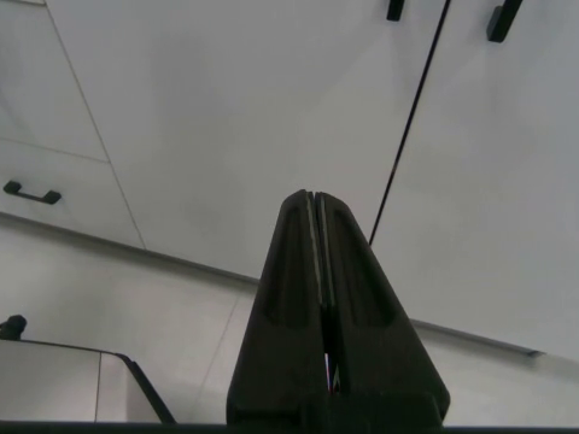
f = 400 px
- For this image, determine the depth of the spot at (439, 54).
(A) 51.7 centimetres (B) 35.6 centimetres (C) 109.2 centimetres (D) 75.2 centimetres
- B
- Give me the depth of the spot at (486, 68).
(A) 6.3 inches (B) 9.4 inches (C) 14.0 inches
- C
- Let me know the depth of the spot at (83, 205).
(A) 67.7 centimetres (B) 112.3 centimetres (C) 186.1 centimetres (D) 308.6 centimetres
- A
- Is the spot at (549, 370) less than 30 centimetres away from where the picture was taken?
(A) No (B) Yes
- A
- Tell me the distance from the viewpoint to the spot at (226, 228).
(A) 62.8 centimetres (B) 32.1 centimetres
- A
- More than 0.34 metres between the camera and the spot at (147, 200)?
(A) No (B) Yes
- B
